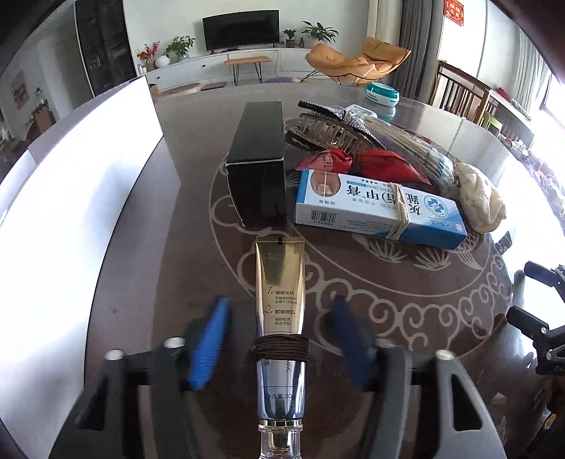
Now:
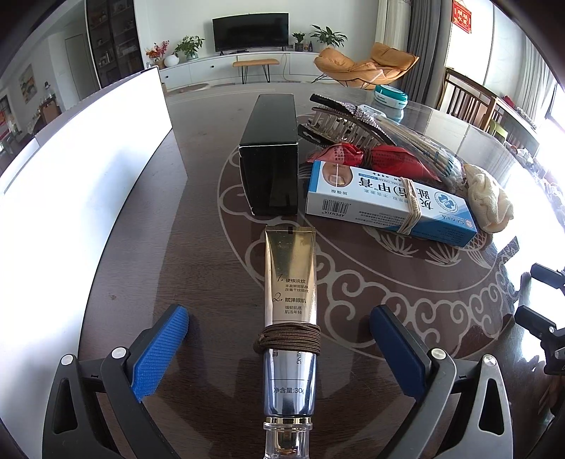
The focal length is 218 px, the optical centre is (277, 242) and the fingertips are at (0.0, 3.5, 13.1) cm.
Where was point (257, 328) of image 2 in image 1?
[250, 338]
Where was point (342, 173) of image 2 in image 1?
[330, 181]
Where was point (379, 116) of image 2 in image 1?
[369, 117]
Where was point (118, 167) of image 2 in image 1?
[112, 179]
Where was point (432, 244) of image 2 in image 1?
[421, 248]
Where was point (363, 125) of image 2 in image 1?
[352, 130]
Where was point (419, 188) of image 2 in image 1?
[408, 192]
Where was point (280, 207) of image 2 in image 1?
[270, 217]
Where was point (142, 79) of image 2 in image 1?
[132, 88]
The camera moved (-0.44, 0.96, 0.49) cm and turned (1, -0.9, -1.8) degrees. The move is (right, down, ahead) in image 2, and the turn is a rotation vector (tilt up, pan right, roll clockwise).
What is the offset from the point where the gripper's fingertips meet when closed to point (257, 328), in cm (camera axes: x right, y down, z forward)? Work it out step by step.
Same point in image 1: (250, 338)
Lens distortion: too large to triangulate
Depth ~ 11.0 cm
Right of the camera ~ -1.1 cm
Down from the camera ~ 4.6 cm
Offset = (right, down, depth) - fingertips = (-1.1, 4.6, 11.0) - (0.0, 3.5, 13.1) = (-1.1, 1.1, -2.1) cm
Between the fingers? yes
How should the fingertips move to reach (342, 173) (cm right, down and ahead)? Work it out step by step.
Same point in image 1: (330, 181)
Lens distortion: too large to triangulate
Depth ~ 14.7 cm
Right of the camera ~ 4.7 cm
Down from the camera ~ -5.0 cm
Offset = (right, down, depth) - fingertips = (4.7, -5.0, 14.7) - (0.0, 3.5, 13.1) = (4.7, -8.5, 1.6) cm
Between the fingers? no
